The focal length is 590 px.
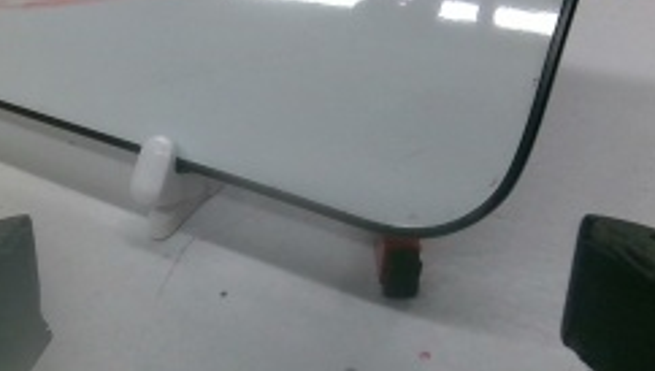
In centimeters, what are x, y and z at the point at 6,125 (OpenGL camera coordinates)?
(-14.4, 2.7, -24.7)

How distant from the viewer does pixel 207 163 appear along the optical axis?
0.609 ft

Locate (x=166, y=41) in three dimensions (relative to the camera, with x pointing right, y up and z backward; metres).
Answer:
(-0.054, 0.048, -0.192)

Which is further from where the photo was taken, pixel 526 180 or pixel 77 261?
pixel 526 180

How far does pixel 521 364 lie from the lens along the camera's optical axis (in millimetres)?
170

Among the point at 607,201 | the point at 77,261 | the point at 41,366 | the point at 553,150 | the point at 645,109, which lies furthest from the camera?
the point at 645,109

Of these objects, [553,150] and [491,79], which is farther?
[553,150]

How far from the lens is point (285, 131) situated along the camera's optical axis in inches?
7.03

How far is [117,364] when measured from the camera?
0.162 metres

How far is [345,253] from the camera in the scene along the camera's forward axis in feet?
0.652

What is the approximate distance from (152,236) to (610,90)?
21.0 cm

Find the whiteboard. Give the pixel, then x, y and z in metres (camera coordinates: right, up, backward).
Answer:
(353,66), at (0.007, 0.034, -0.174)

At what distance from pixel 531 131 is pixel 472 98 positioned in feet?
0.056

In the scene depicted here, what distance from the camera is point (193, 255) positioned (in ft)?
0.637

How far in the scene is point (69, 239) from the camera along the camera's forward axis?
0.647ft

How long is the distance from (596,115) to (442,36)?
128mm

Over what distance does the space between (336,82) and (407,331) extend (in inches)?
2.99

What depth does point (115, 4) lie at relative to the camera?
7.81 inches
